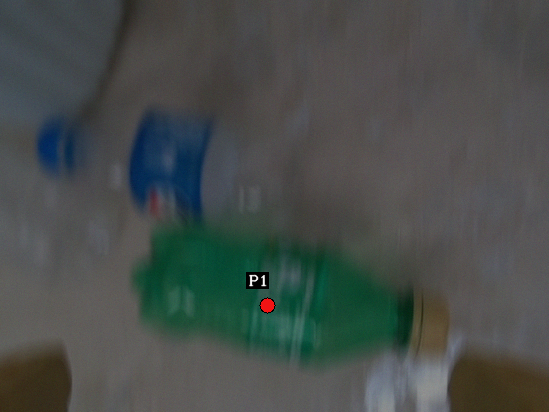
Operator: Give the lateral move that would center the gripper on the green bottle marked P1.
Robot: right by 4 millimetres
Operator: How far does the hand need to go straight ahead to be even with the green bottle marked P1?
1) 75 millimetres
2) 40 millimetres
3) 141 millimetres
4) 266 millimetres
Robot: 1
